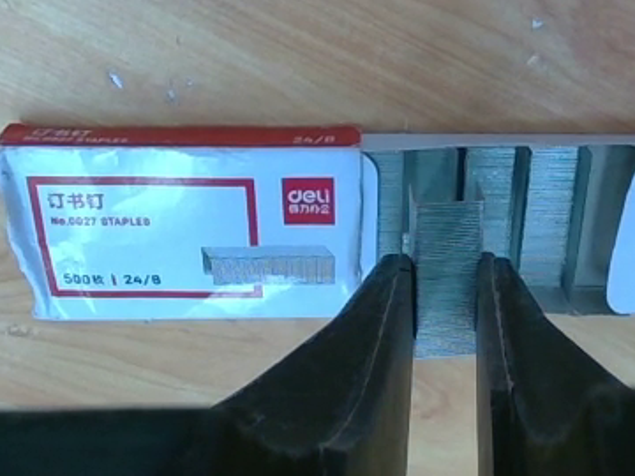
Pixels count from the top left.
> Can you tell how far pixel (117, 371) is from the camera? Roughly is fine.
Roughly 19 centimetres.
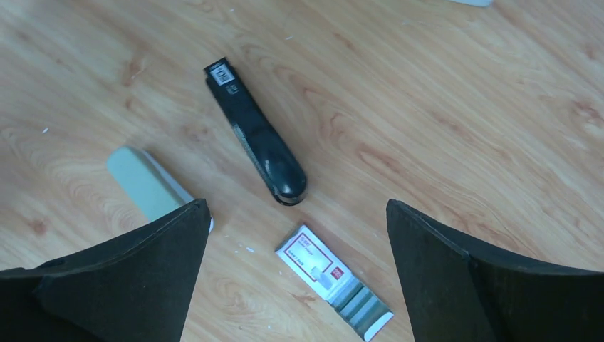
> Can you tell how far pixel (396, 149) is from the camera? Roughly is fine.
Roughly 32 centimetres.
